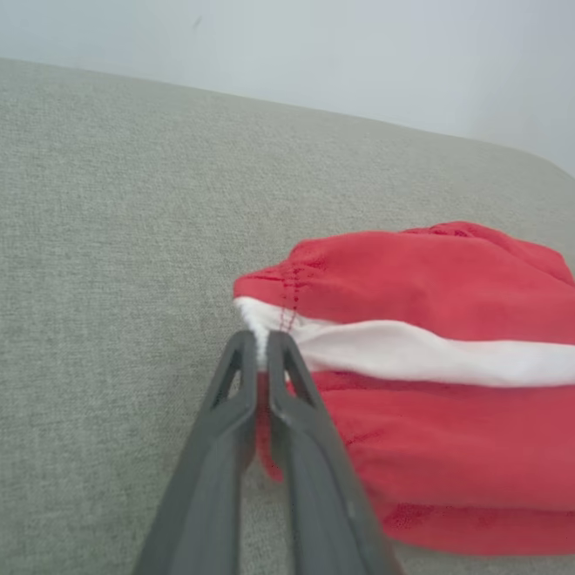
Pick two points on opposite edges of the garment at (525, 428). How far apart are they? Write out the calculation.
True size: about 14.4 cm
Edge pixels: (504, 234), (539, 554)
Size in pixels = sqrt((539 - 504)^2 + (554 - 234)^2) = 322 px
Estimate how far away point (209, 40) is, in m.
0.474
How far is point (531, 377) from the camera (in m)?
0.151
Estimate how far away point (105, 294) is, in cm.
16.6
